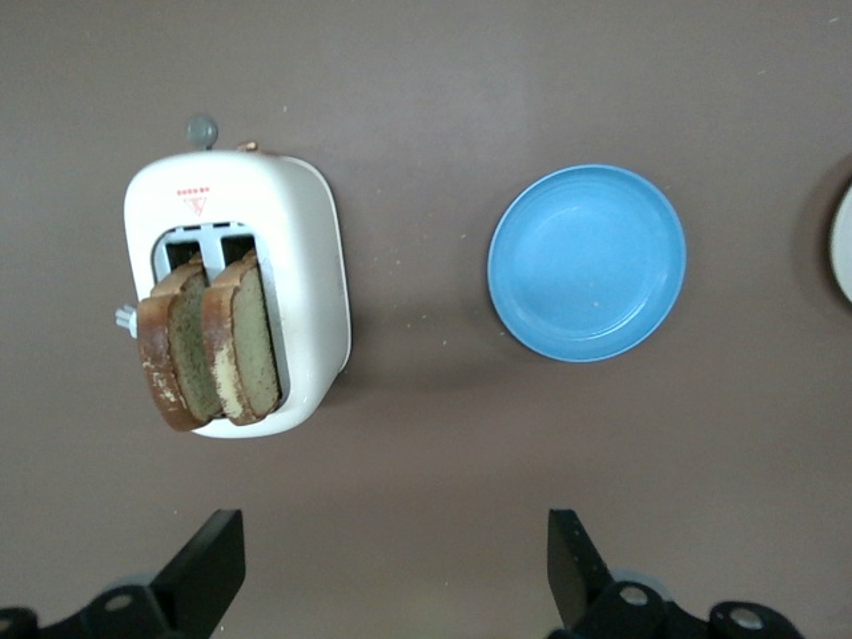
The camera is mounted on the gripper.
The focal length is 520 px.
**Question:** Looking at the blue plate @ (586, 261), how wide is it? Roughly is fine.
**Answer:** I'd estimate 200 mm.

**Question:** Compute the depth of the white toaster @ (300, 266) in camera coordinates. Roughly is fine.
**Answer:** 389 mm from the camera.

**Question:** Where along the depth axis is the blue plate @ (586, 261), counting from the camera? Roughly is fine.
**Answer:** Roughly 533 mm from the viewpoint.

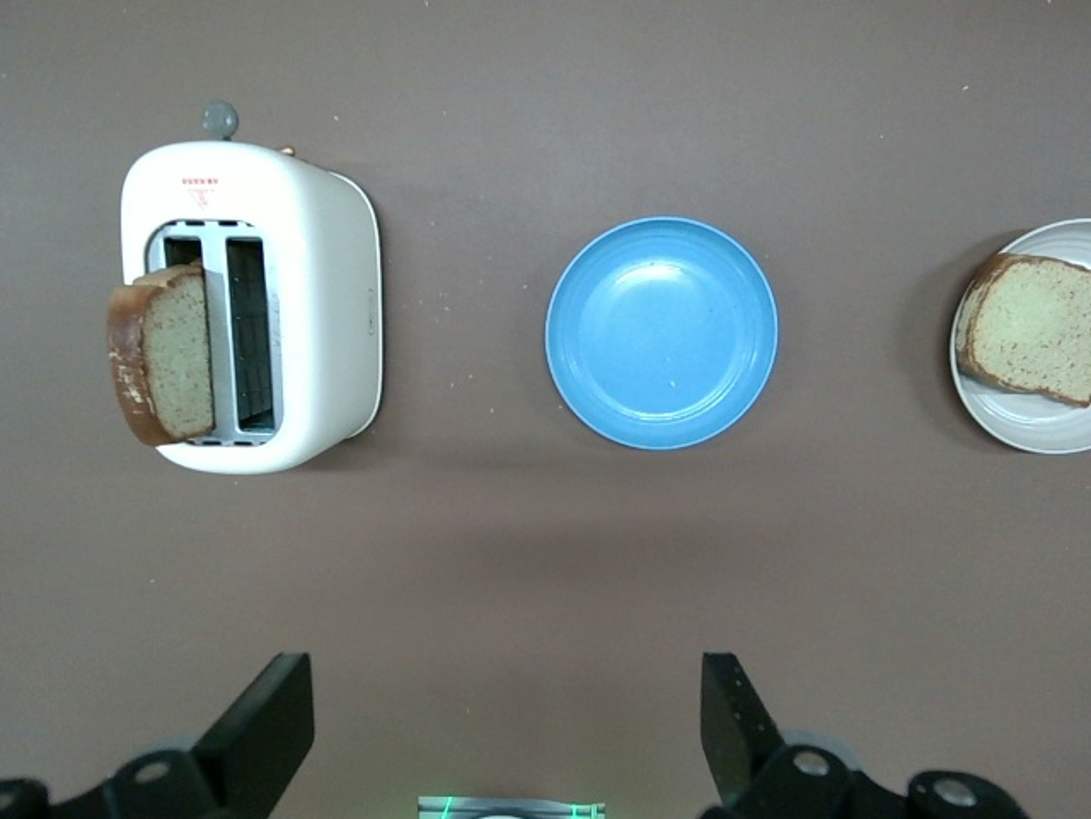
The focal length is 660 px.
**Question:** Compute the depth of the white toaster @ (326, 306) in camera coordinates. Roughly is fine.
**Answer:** 456 mm from the camera.

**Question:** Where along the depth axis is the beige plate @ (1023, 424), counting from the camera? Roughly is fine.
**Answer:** Roughly 581 mm from the viewpoint.

